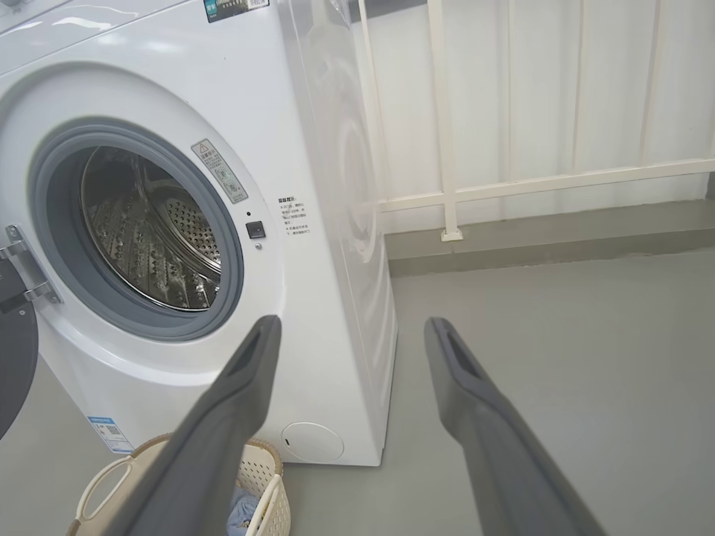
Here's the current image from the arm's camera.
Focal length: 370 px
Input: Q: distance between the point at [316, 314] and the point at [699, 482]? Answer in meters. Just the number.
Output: 0.617
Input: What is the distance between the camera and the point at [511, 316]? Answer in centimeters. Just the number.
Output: 98.7
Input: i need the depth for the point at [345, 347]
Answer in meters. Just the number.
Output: 0.507
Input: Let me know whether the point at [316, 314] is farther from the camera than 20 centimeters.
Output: Yes.
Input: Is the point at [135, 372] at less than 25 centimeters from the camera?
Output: No.
